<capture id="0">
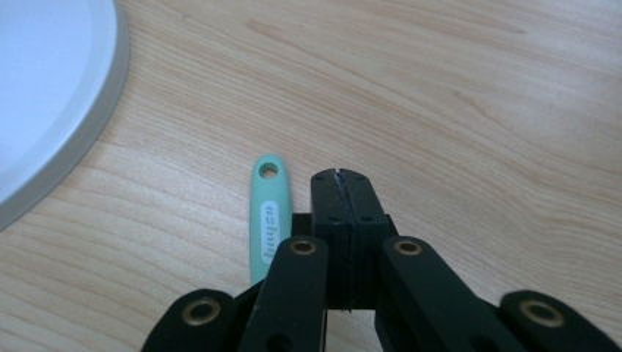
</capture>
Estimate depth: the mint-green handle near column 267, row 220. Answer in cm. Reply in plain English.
Looks like 12.4 centimeters.
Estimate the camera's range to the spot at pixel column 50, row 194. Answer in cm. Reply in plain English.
Looks like 13.7 centimeters.
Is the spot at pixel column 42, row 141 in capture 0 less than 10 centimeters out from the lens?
no
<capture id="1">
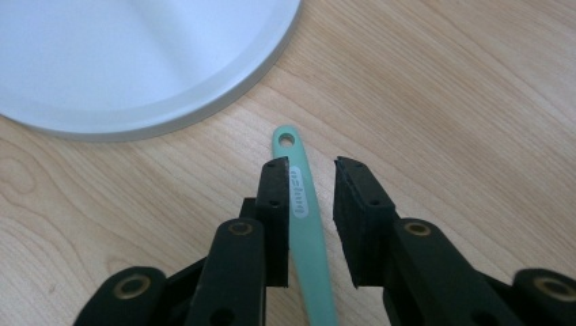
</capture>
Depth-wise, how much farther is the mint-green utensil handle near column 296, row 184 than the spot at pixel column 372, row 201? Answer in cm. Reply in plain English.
Around 6.5 centimeters deeper.
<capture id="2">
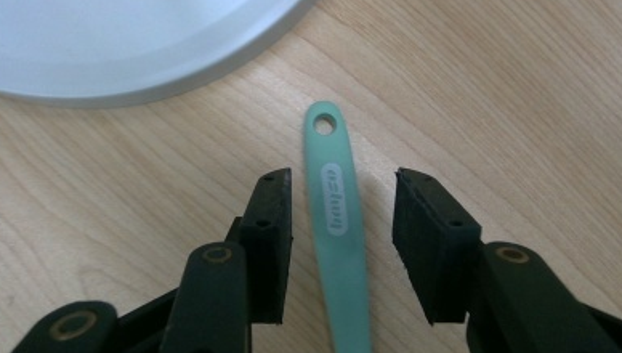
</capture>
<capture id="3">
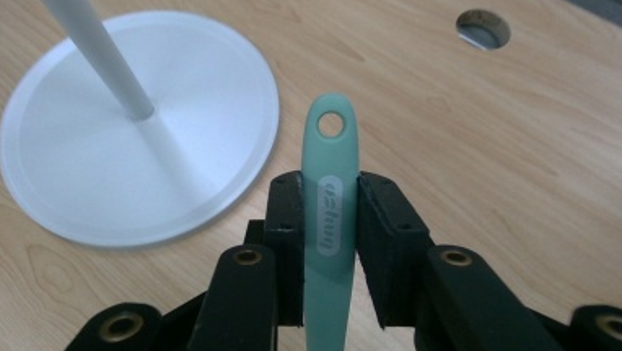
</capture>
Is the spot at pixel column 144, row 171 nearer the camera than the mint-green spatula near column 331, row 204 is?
no
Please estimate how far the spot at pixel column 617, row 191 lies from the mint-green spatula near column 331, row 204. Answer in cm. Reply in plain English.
Roughly 28.2 centimeters in a straight line.
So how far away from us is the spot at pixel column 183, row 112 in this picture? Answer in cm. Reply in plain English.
Roughly 26.7 centimeters from the viewpoint.
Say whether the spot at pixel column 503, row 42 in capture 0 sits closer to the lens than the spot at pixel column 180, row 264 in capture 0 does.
no
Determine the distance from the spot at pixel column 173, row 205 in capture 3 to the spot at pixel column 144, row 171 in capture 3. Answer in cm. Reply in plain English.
It's about 3.5 centimeters.
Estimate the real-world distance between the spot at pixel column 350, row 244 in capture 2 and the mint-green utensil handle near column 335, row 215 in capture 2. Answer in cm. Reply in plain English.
They're about 1.1 centimeters apart.
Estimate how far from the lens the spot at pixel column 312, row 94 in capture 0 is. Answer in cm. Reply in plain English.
Maybe 15.8 centimeters.
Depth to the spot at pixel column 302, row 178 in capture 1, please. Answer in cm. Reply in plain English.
About 14.2 centimeters from the camera.
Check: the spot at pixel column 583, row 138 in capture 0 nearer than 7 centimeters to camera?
no
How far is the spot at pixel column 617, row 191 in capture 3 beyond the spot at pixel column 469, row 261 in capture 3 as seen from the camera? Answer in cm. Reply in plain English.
20.3 centimeters farther.
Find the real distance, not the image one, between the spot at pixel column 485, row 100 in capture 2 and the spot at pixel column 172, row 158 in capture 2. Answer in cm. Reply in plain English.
11.8 centimeters or so.
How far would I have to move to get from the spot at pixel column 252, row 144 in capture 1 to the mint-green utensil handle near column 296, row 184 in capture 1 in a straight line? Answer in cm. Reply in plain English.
My estimate is 3.2 centimeters.
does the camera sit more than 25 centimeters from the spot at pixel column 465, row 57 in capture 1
no
